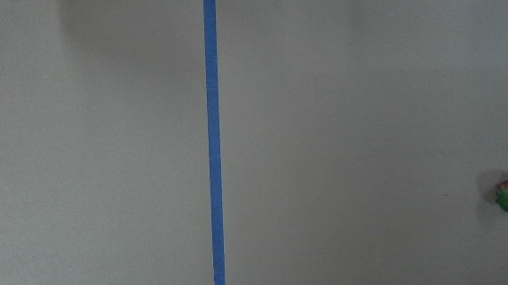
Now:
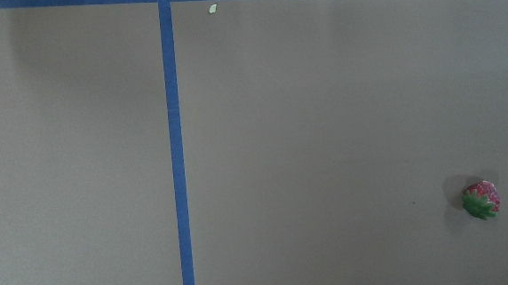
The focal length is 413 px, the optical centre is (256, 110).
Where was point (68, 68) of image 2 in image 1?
[113, 43]
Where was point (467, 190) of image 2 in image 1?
[502, 185]
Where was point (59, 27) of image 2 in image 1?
[105, 1]
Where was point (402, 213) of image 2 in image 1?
[434, 205]
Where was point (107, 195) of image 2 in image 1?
[144, 169]
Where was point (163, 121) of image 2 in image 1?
[202, 99]
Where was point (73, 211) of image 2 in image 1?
[110, 183]
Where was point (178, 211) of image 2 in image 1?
[212, 189]
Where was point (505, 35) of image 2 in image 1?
out of view
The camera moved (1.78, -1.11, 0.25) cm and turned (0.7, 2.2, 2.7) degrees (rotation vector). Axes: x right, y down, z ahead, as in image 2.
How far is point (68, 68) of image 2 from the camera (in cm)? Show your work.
Match in image 1: (113, 43)
Lens distortion: small
Corrected for the turn = (113, 43) rotated by (-0.7, -2.2, -2.7) degrees = (92, 55)
Disparity in x = 92 - 68 = 24 px
Pixels from centre = 92 - 256 = -164 px
Depth = (focal length * move right - pixels from centre * move ahead) / disparity = (413 * 1.78 - (-164) * 0.25) / 24 = (735.14 - (-41)) / 24 = 776.14 / 24 = 32.3 cm
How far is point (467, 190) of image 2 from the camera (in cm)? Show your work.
Match in image 1: (502, 185)
Lens distortion: small
Corrected for the turn = (502, 185) rotated by (-0.7, -2.2, -2.7) degrees = (485, 177)
Disparity in x = 485 - 467 = 18 px
Pixels from centre = 485 - 256 = 229 px
Depth = (focal length * move right - pixels from centre * move ahead) / disparity = (413 * 1.78 - 229 * 0.25) / 18 = (735.14 - 57.25) / 18 = 677.89 / 18 = 37.7 cm
